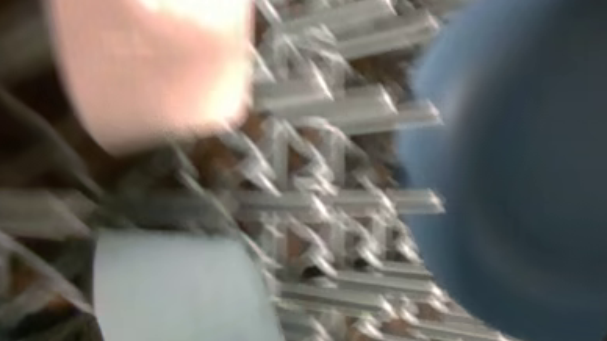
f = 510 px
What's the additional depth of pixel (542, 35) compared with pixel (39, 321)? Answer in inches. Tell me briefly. 2.4 in farther.
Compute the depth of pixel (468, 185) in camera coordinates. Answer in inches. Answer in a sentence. Pixel (468, 185) sits about 12.6 in away.
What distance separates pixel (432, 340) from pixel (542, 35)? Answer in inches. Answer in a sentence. That's roughly 10.1 in.
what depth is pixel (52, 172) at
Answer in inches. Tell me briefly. 8.7 in from the camera.
